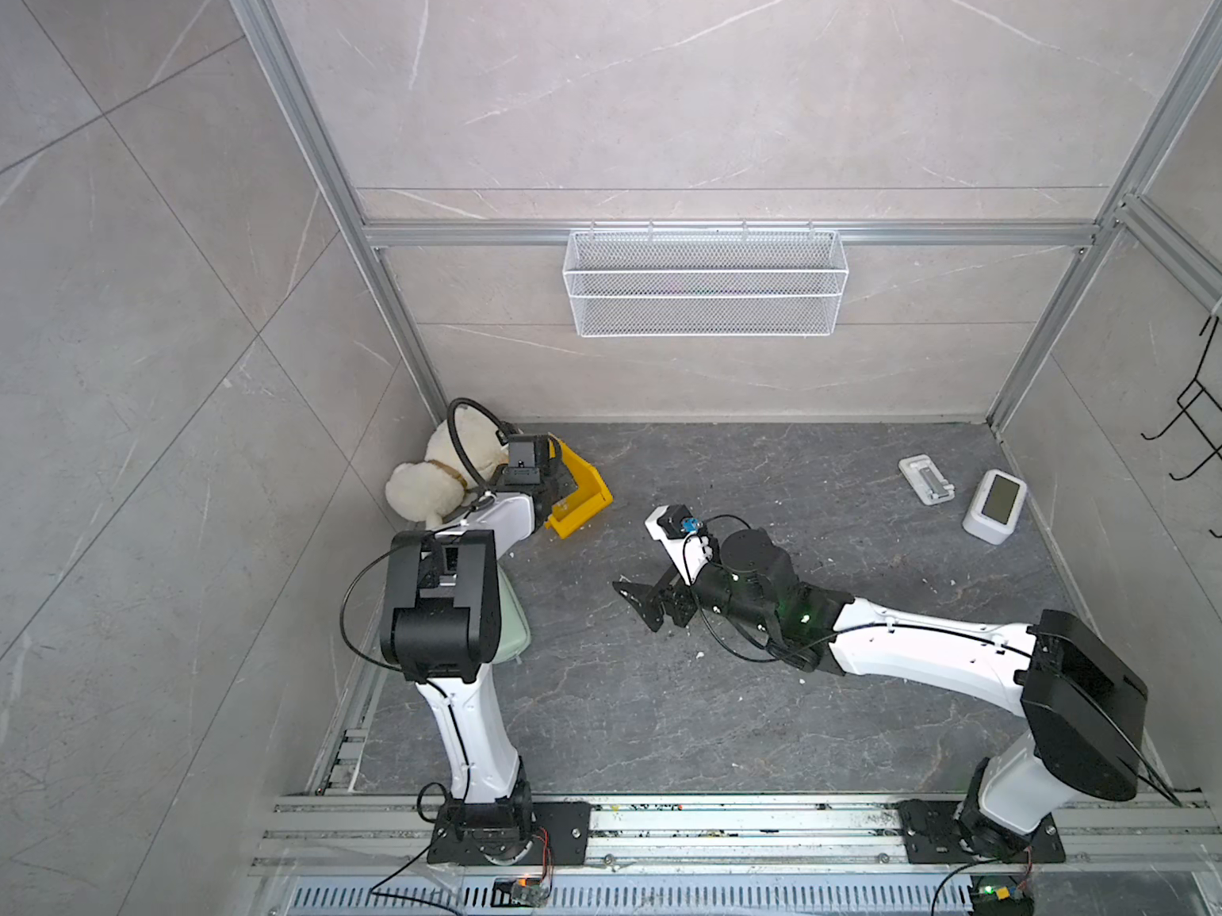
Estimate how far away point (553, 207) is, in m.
0.914
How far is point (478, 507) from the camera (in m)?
0.686
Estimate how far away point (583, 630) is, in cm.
93.7
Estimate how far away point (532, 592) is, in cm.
98.4
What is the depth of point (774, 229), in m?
0.917
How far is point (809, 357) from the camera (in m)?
1.143
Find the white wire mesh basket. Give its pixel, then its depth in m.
(625, 289), 0.905 m
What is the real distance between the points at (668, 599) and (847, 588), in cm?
43.3
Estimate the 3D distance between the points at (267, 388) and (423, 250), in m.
0.360
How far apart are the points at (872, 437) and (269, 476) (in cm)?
103.9
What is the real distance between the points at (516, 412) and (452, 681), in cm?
79.7
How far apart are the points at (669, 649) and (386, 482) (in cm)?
58.5
